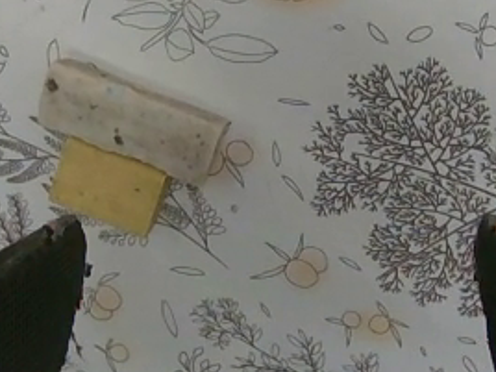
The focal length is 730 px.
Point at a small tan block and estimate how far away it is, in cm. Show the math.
Pixel: (117, 189)
Endpoints: (57, 167), (157, 206)
Size in the image = √((157 - 57)² + (206 - 167)²) = 107 px
Physical size ≈ 3.2 cm
Distance from the camera = focal length × physical size / size in the image = 730 × 3.2 / 107 = 21.8 cm
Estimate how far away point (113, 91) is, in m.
0.213
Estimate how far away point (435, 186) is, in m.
0.221
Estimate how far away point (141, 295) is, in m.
0.241
